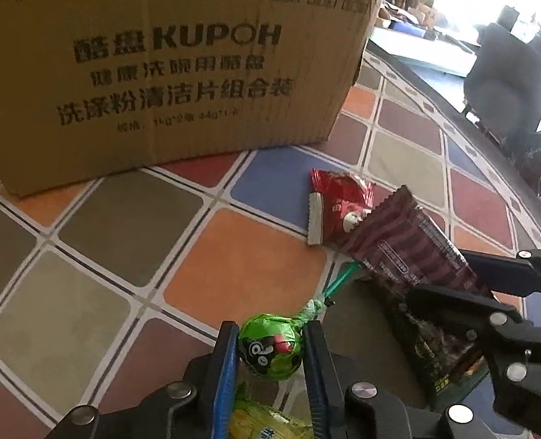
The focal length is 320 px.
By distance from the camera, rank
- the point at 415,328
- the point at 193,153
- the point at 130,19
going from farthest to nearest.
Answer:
the point at 193,153 > the point at 415,328 > the point at 130,19

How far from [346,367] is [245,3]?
6.19 inches

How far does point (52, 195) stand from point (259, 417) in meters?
0.175

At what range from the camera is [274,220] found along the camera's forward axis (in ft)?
0.606

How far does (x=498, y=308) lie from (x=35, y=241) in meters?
0.231

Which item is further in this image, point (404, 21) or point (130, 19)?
point (404, 21)

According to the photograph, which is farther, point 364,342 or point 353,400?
point 364,342

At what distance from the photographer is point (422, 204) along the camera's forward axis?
0.716 feet

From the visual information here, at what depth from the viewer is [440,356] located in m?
0.132

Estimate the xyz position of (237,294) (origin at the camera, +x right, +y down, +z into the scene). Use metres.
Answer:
(-0.016, 0.036, 0.153)

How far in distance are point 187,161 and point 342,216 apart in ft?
0.344

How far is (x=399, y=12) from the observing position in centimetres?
188.3

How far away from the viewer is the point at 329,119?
0.708 ft

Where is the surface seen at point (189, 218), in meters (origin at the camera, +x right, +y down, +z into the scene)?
(-0.045, -0.001, 0.176)

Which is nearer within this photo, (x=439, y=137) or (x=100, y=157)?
(x=100, y=157)

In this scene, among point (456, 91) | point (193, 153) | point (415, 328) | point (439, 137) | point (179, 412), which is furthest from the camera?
point (456, 91)

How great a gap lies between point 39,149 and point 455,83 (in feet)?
10.965

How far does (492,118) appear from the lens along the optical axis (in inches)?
43.36

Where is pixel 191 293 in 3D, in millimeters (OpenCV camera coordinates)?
(-38, 35, 148)

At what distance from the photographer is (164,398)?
6.9 centimetres

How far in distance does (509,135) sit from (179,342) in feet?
2.230

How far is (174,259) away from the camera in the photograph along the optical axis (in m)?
0.158

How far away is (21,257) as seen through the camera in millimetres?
141
